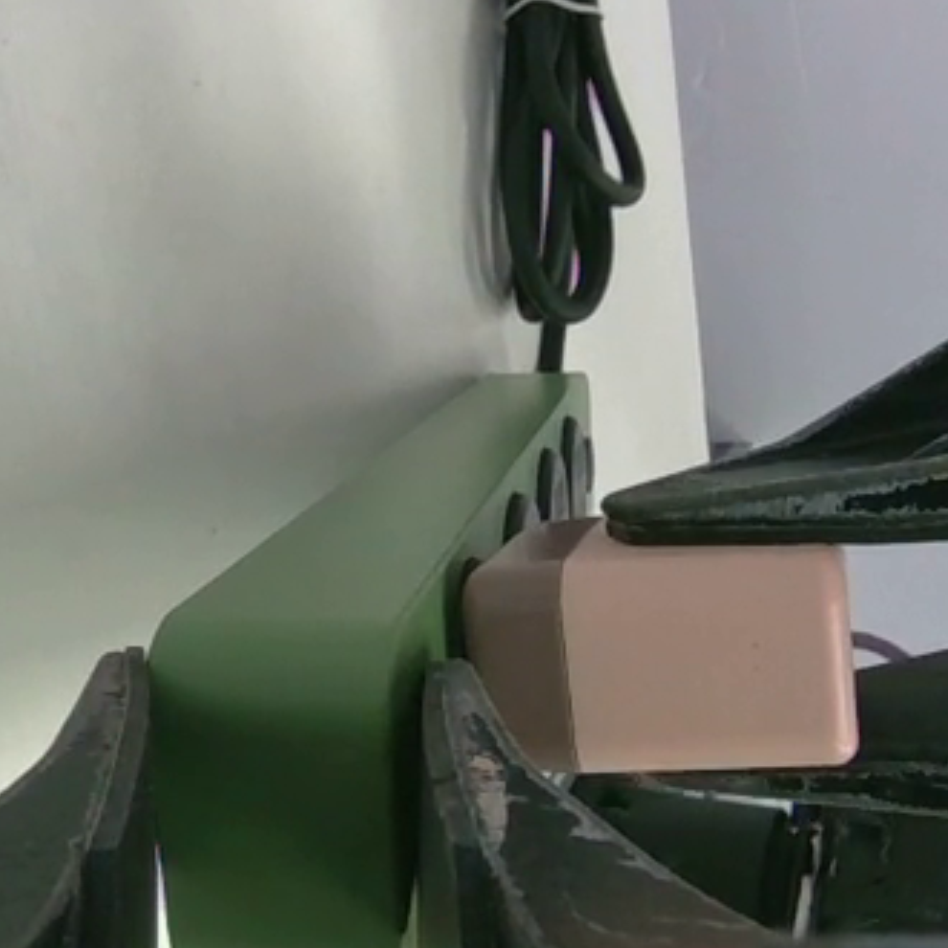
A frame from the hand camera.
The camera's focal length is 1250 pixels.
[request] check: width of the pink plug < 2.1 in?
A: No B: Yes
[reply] B: Yes
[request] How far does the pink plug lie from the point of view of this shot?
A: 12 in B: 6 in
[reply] B: 6 in
